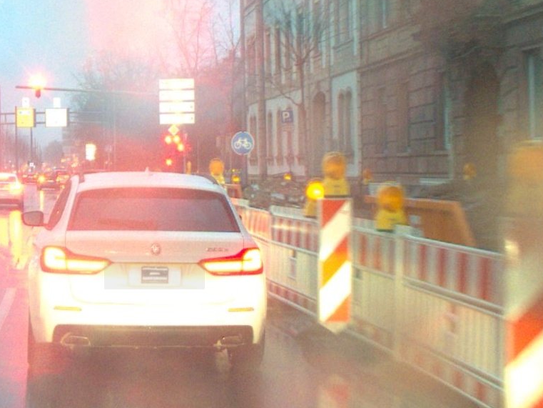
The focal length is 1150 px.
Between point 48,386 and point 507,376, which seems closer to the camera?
point 507,376

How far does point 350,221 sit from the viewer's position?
10.0 metres

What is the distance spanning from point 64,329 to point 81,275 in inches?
14.3

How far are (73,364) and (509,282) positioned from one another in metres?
2.96

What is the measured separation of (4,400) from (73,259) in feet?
3.27

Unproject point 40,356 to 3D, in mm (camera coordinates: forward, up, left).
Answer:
(7516, -959, 1522)

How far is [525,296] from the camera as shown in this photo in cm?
619

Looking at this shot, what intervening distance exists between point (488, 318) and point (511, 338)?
0.49 ft

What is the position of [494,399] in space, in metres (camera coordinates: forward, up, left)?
(6.17, -0.95, -1.14)

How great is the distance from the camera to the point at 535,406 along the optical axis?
6.15 meters

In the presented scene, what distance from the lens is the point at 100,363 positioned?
7.60m

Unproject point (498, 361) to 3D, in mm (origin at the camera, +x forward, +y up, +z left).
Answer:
(6214, -779, -1164)

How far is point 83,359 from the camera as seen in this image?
24.9 ft

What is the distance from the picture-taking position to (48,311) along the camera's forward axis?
761 cm

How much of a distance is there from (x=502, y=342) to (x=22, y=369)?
314 centimetres

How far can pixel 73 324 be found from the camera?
763cm

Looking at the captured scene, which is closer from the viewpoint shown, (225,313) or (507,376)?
(507,376)

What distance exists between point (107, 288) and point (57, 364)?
0.58 metres

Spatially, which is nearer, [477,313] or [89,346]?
[477,313]

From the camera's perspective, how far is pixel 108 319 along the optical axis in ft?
25.1

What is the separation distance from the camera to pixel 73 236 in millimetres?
7733
